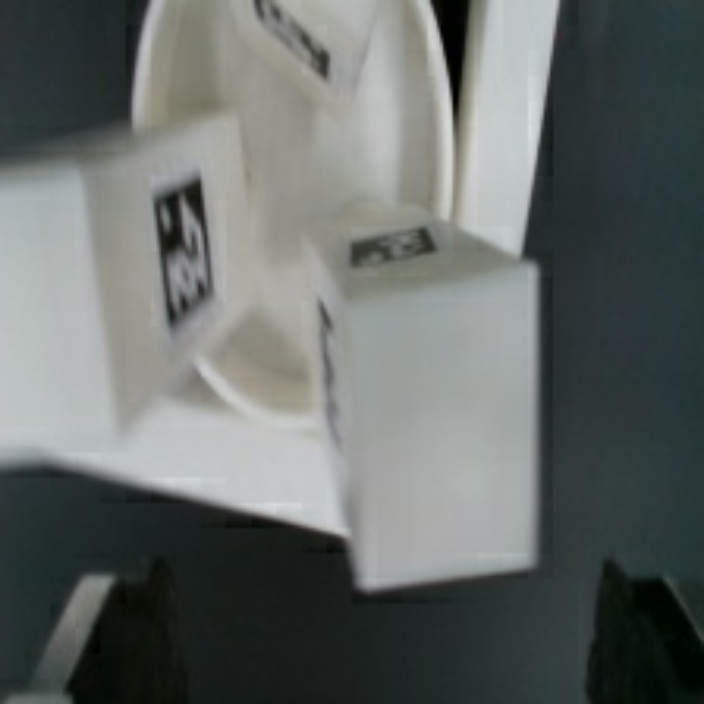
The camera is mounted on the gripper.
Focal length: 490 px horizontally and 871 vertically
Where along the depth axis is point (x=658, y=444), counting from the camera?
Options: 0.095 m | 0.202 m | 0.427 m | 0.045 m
0.202 m
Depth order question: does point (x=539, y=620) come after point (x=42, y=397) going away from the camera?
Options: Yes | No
Yes
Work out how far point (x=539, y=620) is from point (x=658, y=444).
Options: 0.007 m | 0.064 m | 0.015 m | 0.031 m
0.064 m
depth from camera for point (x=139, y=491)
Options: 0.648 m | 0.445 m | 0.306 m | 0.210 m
0.210 m
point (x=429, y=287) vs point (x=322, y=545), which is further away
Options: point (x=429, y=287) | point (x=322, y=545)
point (x=322, y=545)
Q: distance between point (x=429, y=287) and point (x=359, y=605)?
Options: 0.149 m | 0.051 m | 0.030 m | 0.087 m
0.149 m
